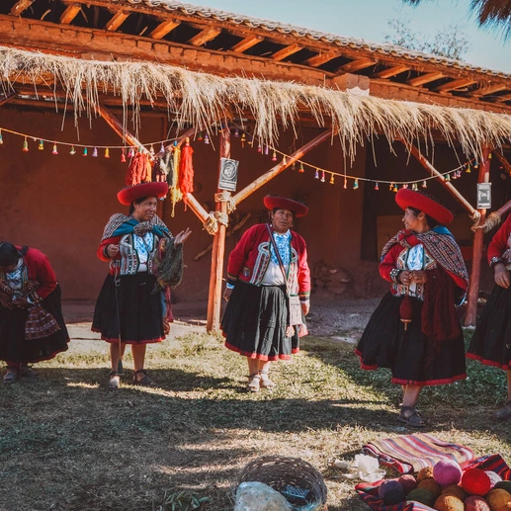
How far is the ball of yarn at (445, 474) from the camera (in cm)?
335.0
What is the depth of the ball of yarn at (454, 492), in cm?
327.3
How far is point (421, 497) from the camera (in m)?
3.312
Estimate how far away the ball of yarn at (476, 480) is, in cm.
328.3
